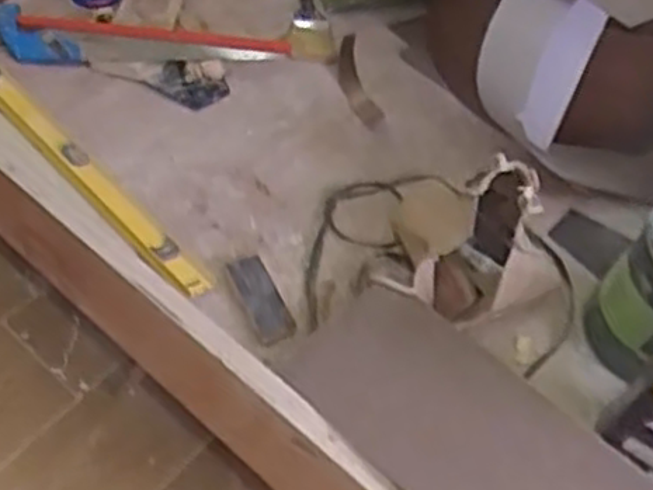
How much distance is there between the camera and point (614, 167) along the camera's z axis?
143.6 cm

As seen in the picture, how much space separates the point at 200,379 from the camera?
46.83 inches

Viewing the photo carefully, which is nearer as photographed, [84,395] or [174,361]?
[174,361]

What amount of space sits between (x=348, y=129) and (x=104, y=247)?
44.4 centimetres

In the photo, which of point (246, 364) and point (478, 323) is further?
point (478, 323)

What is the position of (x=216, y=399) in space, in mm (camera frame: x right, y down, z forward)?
(-146, 197, 1196)

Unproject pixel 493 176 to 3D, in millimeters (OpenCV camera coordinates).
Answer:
(206, -92, 1224)

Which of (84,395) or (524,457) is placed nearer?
(524,457)

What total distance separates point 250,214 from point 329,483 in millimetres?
370

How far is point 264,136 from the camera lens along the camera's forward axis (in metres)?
1.39

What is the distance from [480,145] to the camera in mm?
1477

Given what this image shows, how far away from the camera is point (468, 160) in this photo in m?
1.47

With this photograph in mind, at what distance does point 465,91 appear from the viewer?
1504 millimetres

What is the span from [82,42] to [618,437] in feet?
2.94

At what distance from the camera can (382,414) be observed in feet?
3.76

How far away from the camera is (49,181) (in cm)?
117.3

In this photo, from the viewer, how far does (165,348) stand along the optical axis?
120.0cm

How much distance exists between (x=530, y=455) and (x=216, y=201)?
0.51 m

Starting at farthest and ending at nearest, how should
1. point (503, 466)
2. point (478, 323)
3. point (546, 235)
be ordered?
point (546, 235) > point (478, 323) > point (503, 466)

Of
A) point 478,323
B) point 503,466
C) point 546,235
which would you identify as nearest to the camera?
point 503,466

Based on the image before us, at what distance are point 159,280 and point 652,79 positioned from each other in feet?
2.42

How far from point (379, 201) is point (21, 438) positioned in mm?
658

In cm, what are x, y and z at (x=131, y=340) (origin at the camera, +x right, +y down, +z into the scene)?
(-27.0, 13.0, 124.2)
